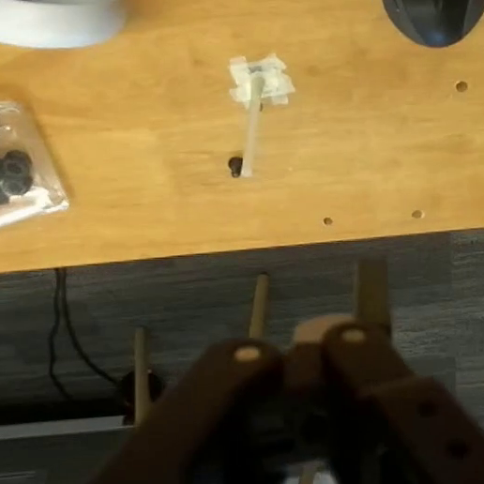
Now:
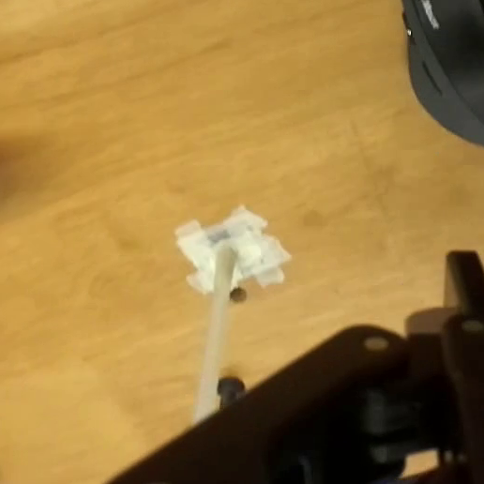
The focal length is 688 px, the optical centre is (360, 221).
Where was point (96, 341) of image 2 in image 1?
[161, 118]
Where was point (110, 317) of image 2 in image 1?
[174, 105]
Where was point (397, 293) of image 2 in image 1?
[352, 124]
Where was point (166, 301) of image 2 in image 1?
[212, 102]
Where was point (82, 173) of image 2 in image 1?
[183, 13]
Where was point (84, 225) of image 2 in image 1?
[175, 45]
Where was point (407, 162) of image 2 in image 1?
[376, 48]
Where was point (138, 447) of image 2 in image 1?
[169, 192]
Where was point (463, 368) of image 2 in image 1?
on the gripper
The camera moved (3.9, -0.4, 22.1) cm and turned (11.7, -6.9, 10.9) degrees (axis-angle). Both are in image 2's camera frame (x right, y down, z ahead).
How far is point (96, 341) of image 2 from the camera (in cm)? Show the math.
Match in image 1: (161, 118)
Lens distortion: small
Corrected for the turn = (161, 118) rotated by (-11.7, 6.9, -10.9) degrees = (247, 290)
Shift in x = 247 - 96 = 151 px
Pixels from centre = 247 - 360 = -113 px
Depth = (focal length * move right - pixels from centre * move ahead) / shift = (688 * 3.9 - (-113) * 22.1) / 151 = (2683.2 - (-2497.3)) / 151 = 5180.5 / 151 = 34.3 cm
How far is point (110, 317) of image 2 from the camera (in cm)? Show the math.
Match in image 1: (174, 105)
Lens distortion: small
Corrected for the turn = (174, 105) rotated by (-11.7, 6.9, -10.9) degrees = (257, 275)
Shift in x = 257 - 110 = 147 px
Pixels from centre = 257 - 360 = -103 px
Depth = (focal length * move right - pixels from centre * move ahead) / shift = (688 * 3.9 - (-103) * 22.1) / 147 = (2683.2 - (-2276.3)) / 147 = 4959.5 / 147 = 33.7 cm
